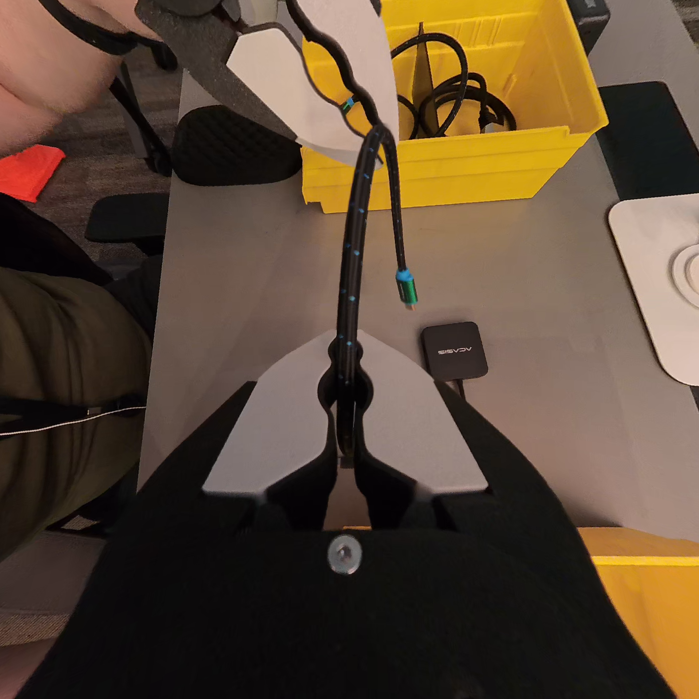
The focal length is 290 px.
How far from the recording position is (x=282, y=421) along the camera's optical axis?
0.081 metres

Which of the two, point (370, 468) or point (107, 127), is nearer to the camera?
point (370, 468)

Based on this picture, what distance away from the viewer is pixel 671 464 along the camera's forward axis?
0.931 feet

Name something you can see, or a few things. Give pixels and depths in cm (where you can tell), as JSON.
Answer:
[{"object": "black switch", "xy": [454, 350], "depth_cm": 31.2}, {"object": "braided black cable", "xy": [350, 272]}]

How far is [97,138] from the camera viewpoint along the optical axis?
56.08 inches

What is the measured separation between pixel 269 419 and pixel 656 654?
15.67 inches

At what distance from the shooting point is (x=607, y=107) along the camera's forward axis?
0.400 meters

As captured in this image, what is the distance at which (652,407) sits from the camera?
29.8 centimetres

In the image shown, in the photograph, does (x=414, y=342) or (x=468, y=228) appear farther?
(x=468, y=228)

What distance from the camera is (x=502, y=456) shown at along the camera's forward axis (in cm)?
7.1

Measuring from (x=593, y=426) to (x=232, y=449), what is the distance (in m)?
0.359

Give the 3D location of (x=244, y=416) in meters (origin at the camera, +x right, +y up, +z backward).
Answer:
(-0.030, -0.019, -0.083)

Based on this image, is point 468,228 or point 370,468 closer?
point 370,468

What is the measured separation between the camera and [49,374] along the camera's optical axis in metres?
0.328

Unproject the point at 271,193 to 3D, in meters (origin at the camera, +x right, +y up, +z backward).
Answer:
(-0.105, 0.209, -0.393)

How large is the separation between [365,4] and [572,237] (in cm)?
34.1

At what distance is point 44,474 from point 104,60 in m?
0.395

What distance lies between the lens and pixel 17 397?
295mm
